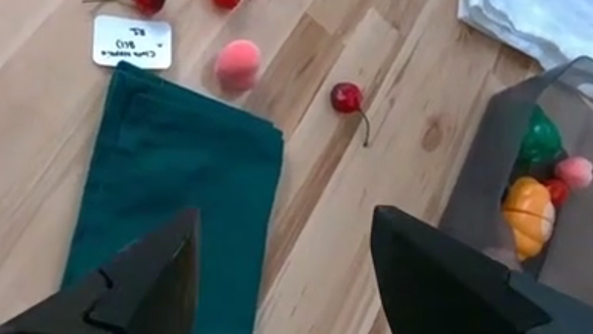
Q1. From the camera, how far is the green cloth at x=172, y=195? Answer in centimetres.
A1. approximately 31.1 cm

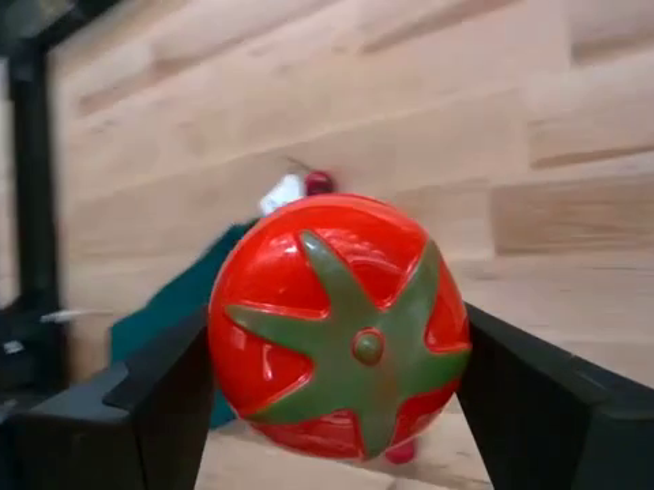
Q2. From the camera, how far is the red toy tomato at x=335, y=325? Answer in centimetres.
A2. approximately 7.7 cm

